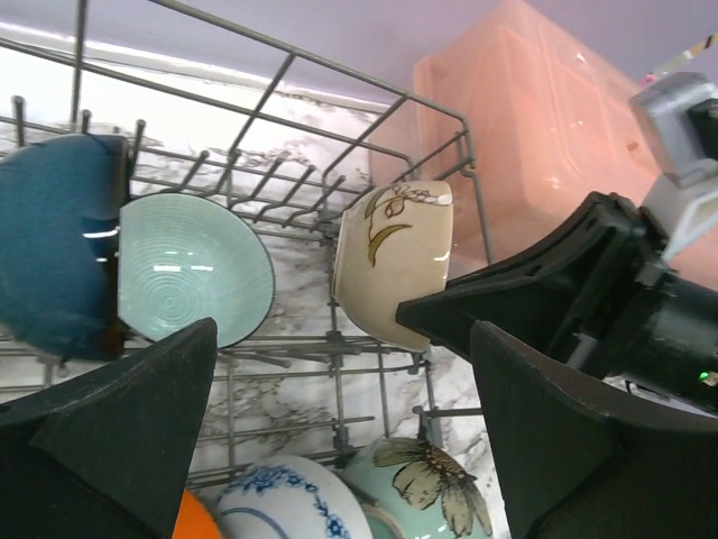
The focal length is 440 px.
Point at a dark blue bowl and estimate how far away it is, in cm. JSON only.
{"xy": [51, 247], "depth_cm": 18.4}
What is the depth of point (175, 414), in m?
0.117
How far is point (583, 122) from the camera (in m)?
0.359
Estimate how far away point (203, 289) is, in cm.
32.0
